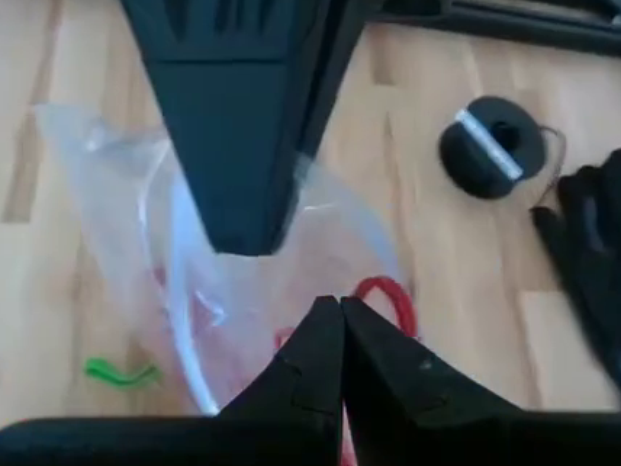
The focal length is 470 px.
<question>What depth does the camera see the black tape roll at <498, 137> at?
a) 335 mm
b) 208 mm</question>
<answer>a) 335 mm</answer>
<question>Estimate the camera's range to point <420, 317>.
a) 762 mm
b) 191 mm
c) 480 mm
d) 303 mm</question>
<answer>d) 303 mm</answer>
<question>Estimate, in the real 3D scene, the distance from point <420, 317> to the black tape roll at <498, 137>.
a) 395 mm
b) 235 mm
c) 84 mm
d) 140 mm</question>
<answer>d) 140 mm</answer>
